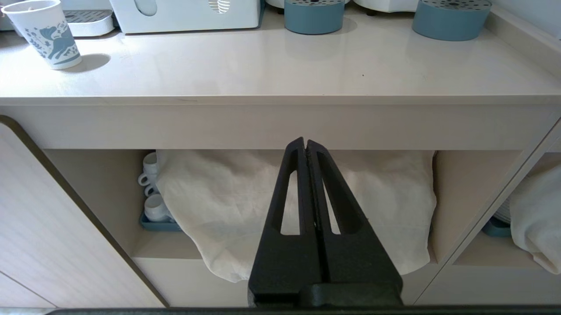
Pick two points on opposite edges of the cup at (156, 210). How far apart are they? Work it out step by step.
Actual size ≈ 7.6 cm
Opposite edges: (149, 197), (162, 222)
Size in pixels = √((162 − 149)² + (222 − 197)²) = 28 px
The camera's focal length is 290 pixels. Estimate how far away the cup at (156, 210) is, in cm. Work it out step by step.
Depth = focal length × actual size ÷ size in pixels = 290 × 7.6 ÷ 28 = 78.7 cm
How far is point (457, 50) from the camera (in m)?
0.473
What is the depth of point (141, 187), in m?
0.793
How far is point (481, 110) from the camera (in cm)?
39.1
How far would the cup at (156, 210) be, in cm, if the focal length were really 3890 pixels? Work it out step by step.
Depth = focal length × actual size ÷ size in pixels = 3890 × 7.6 ÷ 28 = 1055.9 cm
